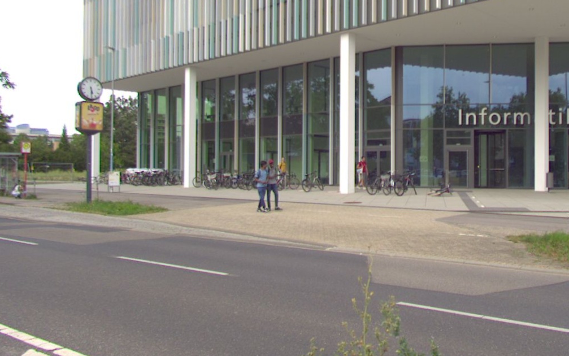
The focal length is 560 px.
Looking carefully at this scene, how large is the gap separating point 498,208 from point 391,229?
6825 millimetres

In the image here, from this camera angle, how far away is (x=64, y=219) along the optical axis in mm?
21137

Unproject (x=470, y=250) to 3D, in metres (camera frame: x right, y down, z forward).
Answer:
(3.61, 1.37, 10.64)

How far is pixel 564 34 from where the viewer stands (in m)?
26.9

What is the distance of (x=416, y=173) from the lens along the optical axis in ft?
101

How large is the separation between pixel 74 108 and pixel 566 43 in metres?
24.6

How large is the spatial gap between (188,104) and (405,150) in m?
15.8

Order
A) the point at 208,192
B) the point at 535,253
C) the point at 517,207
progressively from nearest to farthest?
the point at 535,253
the point at 517,207
the point at 208,192

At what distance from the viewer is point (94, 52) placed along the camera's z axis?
48.6m

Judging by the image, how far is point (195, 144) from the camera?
3928 cm

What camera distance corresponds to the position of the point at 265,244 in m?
12.9

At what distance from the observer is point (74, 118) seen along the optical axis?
24.5 metres

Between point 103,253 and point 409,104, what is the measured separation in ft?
74.2

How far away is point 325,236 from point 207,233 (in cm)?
358

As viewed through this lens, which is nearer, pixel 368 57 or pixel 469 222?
pixel 469 222

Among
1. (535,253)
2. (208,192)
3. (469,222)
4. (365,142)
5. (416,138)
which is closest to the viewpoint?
(535,253)

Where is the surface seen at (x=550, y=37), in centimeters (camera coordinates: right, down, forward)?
(1372, -706, 2753)

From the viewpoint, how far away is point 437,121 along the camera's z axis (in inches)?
1200

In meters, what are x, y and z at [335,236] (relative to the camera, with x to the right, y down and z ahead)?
(1.25, 1.36, 13.51)

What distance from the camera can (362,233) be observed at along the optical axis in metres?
13.8

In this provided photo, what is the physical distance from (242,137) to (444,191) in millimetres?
20156

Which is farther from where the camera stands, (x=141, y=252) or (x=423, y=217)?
(x=423, y=217)

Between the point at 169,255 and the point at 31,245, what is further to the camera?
the point at 31,245
